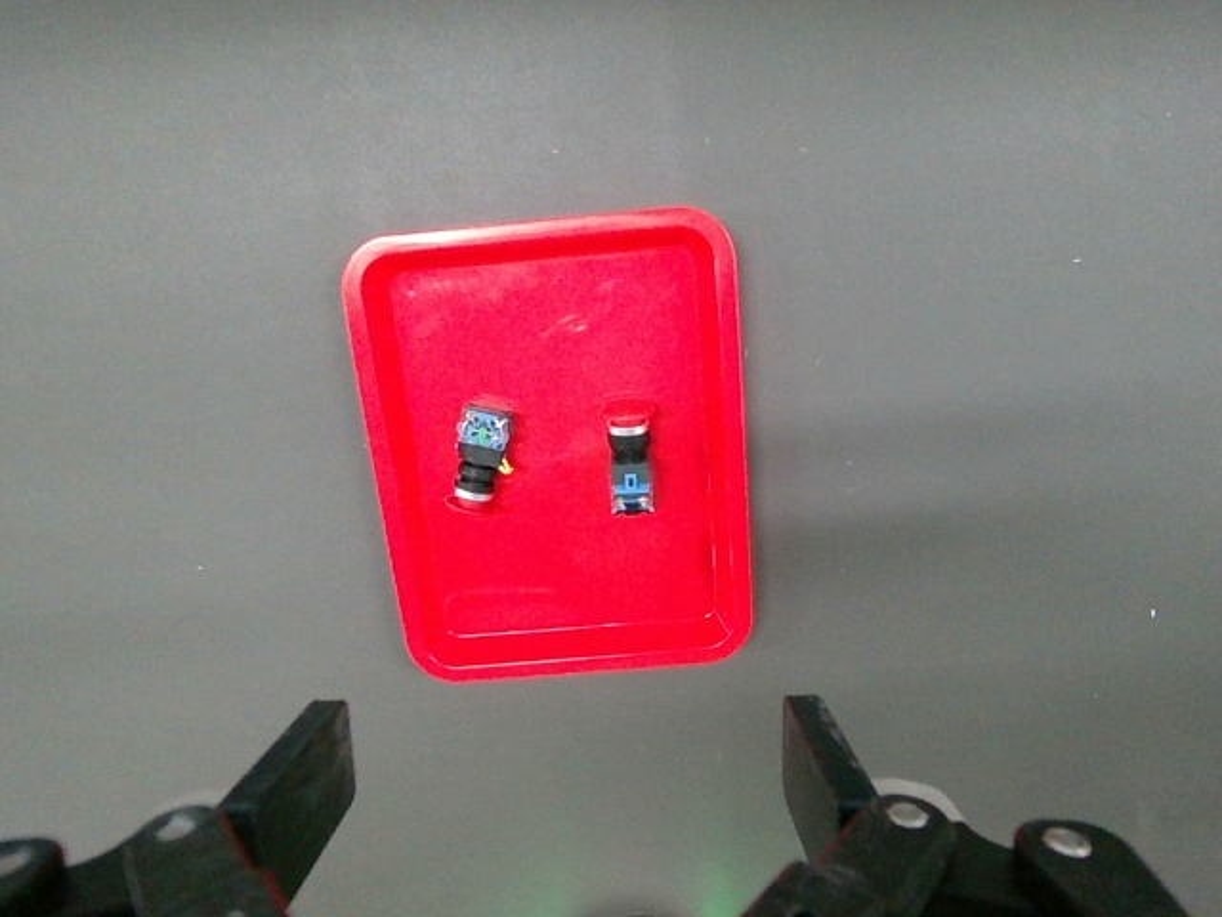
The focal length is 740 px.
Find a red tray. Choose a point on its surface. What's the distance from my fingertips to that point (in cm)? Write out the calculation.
Where the fingertips would meet: at (570, 746), depth: about 16.4 cm
Red tray: at (554, 319), depth: about 53.0 cm
Ahead = object depth - fingertip depth = 53.0 - 16.4 = 36.6 cm
Right of the fingertips: about -3.4 cm
Down from the fingertips: about -16.7 cm
Distance = sqrt(ahead^2 + right^2 + down^2) = sqrt(36.6^2 + (-3.4)^2 + (-16.7)^2) = 40.4 cm
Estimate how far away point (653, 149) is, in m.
0.499
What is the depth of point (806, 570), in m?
0.579
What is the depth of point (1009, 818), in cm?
63.8
